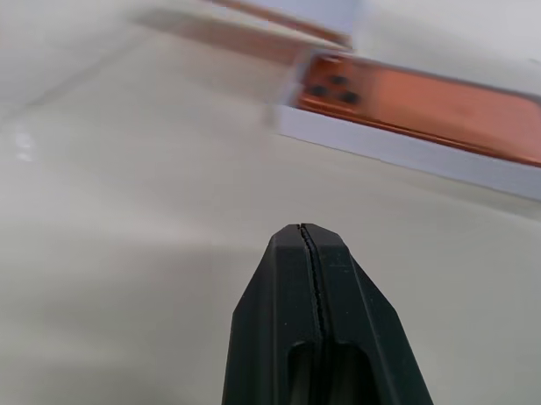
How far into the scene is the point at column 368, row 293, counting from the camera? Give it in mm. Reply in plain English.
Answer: In camera coordinates, the point at column 368, row 293 has a depth of 68 mm.
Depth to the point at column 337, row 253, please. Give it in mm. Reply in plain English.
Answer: In camera coordinates, the point at column 337, row 253 has a depth of 75 mm.
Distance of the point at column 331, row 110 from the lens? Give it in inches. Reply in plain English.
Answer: From the viewpoint of this photo, the point at column 331, row 110 is 7.9 in away.
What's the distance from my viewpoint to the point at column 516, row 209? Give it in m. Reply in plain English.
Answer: The range from the camera to the point at column 516, row 209 is 0.188 m.
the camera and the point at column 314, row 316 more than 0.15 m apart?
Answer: No.
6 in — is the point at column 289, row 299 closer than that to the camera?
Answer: Yes.
